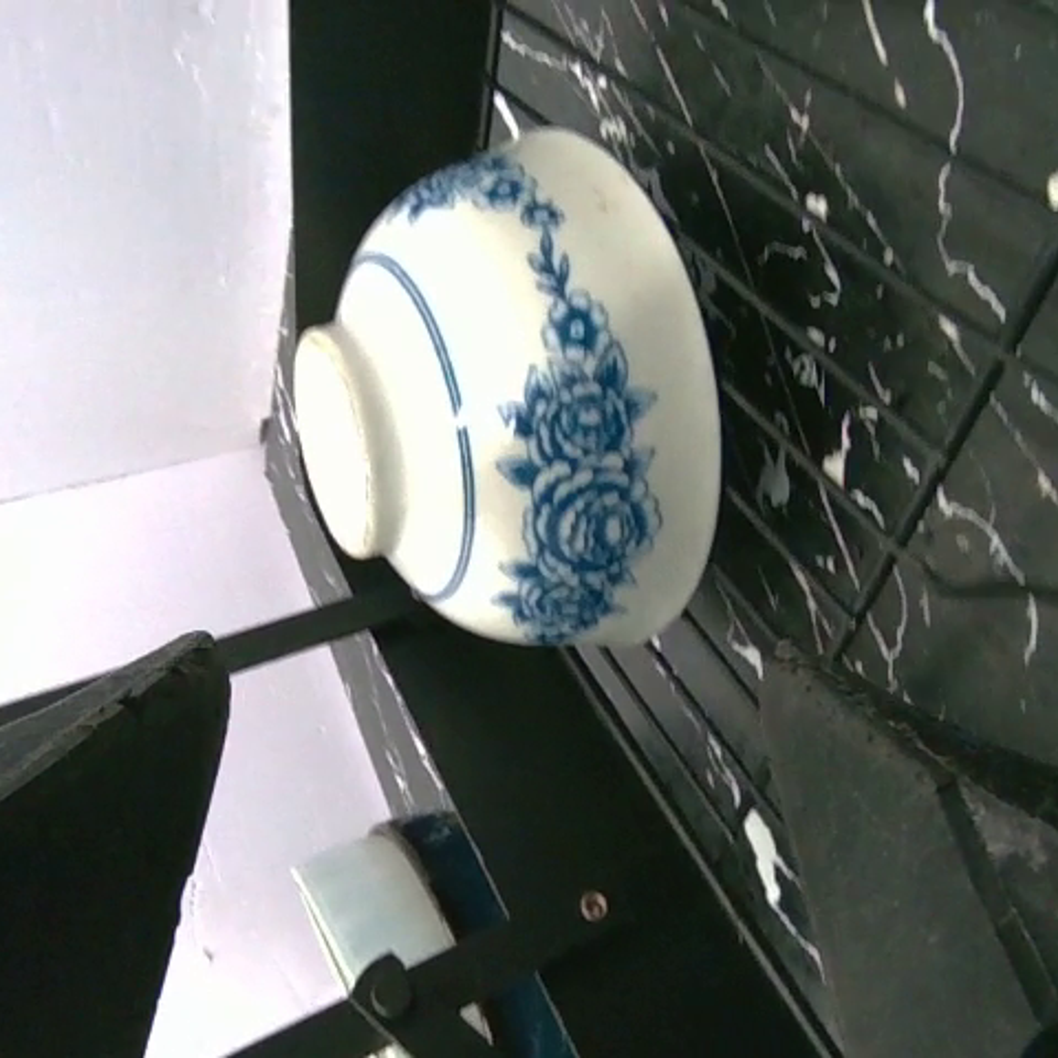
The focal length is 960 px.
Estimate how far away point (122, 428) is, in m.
0.621
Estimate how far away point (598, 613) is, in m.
0.181
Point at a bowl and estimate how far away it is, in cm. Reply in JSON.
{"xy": [501, 380], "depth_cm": 16.5}
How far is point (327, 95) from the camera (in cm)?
24.2
